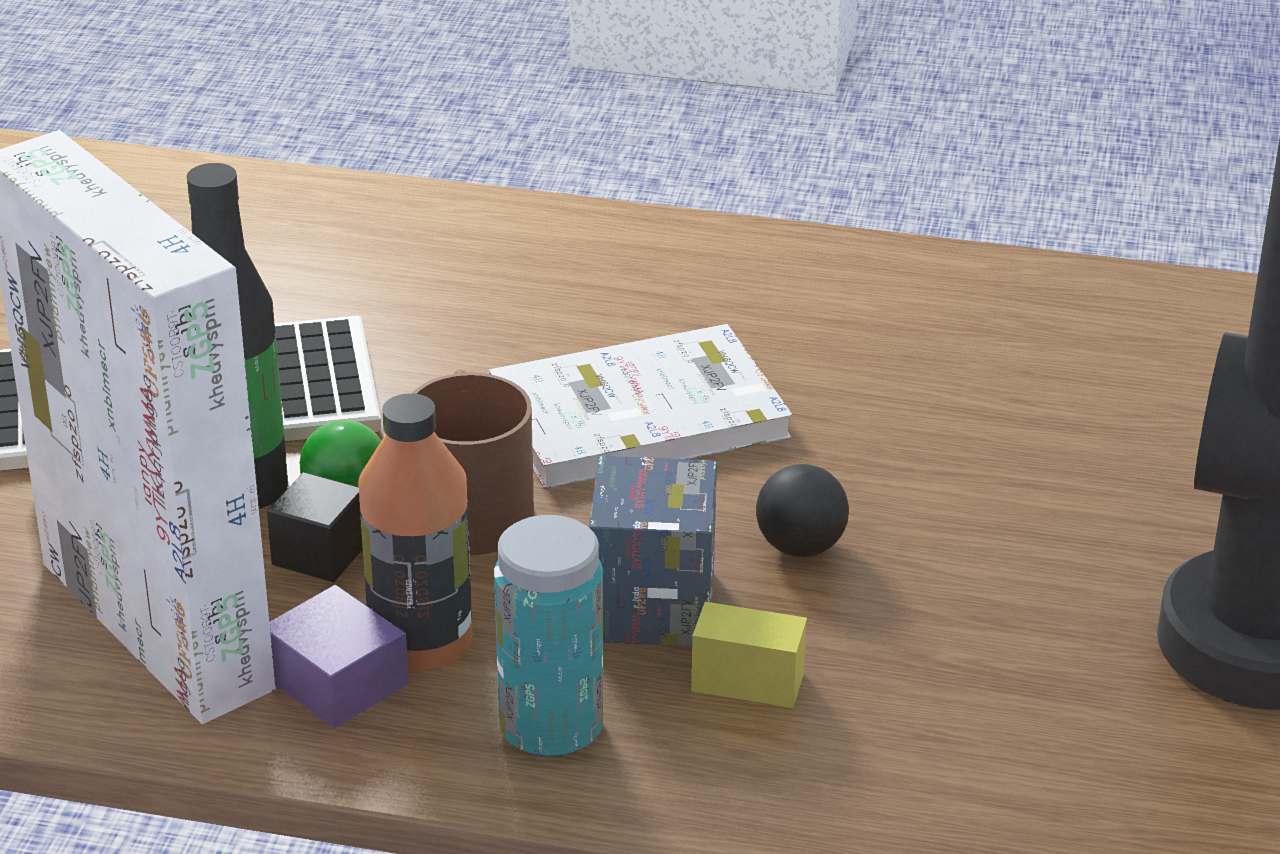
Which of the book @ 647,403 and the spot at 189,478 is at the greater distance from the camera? The book @ 647,403
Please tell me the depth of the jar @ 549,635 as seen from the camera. 1.45 m
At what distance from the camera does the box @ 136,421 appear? 1.44 m
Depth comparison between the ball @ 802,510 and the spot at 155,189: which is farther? The spot at 155,189
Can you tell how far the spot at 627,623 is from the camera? 1.58 m
